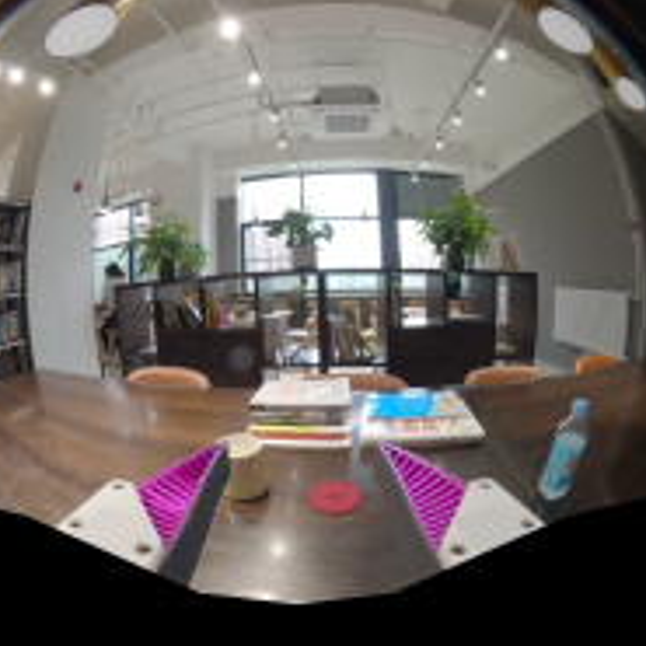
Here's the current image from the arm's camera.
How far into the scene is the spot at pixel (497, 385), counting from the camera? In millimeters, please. 931 mm
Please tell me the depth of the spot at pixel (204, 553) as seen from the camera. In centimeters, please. 29.9 cm
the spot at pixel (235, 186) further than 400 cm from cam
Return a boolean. true
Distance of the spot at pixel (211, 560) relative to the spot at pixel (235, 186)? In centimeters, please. 722.0 cm
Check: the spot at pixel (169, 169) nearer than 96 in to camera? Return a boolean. false
